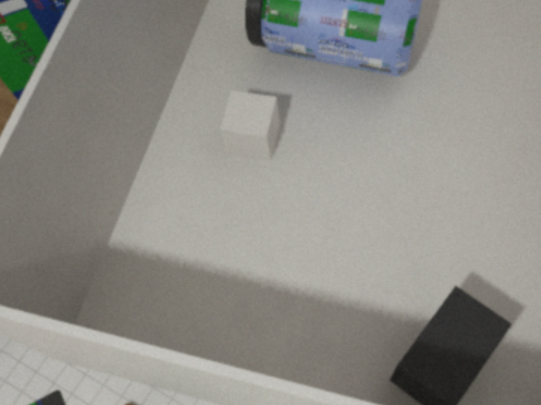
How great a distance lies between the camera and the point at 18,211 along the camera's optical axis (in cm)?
39.3

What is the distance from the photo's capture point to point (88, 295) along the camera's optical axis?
0.502 meters

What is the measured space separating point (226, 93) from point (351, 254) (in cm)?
19.6

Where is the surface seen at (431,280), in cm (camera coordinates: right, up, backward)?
(12.9, -6.2, -47.9)

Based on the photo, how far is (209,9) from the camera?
62.2 centimetres

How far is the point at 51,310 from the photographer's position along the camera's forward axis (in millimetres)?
454

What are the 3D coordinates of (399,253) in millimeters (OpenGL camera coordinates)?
(106, -41, -492)

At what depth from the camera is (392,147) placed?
1.757ft

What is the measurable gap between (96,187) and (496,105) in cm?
35.1

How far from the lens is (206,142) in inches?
21.86

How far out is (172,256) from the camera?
1.674ft

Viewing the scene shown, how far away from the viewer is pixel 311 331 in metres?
0.471
